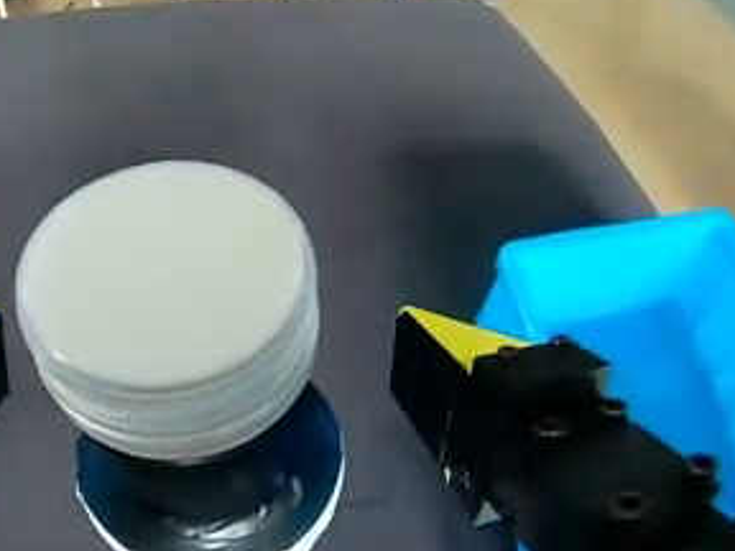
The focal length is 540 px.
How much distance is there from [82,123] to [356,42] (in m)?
0.272

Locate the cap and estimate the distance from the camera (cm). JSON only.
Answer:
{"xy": [172, 309], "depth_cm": 6.0}

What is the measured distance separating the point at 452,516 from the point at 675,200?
1.647 meters

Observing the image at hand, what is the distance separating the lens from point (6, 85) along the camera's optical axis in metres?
0.395

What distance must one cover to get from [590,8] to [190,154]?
273.7cm

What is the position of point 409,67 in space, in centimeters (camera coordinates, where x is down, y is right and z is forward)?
(-18.7, 4.4, 47.2)

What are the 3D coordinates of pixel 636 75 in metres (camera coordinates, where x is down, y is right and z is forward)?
(-0.741, 1.205, 2.013)

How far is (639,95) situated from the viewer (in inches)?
75.40

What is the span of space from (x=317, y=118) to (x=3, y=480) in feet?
1.099

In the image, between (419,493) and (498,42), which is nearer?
(419,493)

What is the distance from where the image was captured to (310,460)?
0.331 feet

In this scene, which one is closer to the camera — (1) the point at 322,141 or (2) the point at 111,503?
(2) the point at 111,503

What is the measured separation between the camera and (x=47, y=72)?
415 mm

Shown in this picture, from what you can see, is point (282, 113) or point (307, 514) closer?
point (307, 514)

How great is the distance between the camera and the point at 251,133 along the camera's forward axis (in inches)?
15.34

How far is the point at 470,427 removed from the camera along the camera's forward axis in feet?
0.287

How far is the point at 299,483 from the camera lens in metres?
0.099

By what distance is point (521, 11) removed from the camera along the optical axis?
229.5 centimetres
